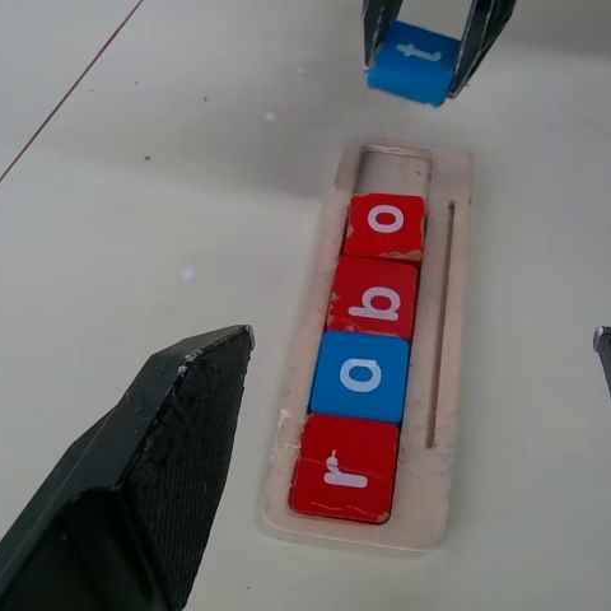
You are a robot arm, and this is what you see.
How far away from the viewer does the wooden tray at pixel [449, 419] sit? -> approximately 17.1 cm
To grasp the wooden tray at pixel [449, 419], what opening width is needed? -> approximately 6.1 cm
